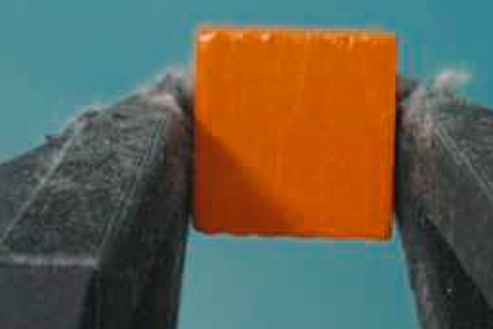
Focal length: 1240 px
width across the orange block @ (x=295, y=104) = 2.2 cm
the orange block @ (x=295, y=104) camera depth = 13.9 cm
